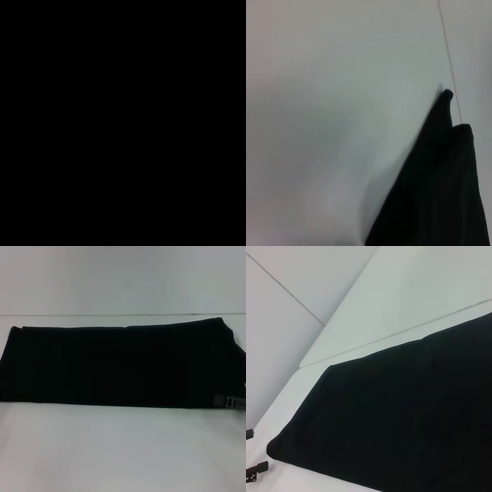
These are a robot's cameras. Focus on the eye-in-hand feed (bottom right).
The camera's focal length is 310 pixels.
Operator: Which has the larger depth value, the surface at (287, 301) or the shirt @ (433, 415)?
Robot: surface at (287, 301)
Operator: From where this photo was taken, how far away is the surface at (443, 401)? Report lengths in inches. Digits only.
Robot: 13.9
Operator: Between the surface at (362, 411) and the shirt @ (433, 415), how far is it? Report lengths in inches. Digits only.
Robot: 5.8
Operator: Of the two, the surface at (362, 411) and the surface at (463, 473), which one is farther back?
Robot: surface at (362, 411)
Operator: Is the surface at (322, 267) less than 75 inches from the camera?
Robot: Yes.
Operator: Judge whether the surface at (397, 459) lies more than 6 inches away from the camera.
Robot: Yes.
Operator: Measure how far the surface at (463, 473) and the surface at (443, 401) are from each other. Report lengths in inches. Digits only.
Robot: 3.9
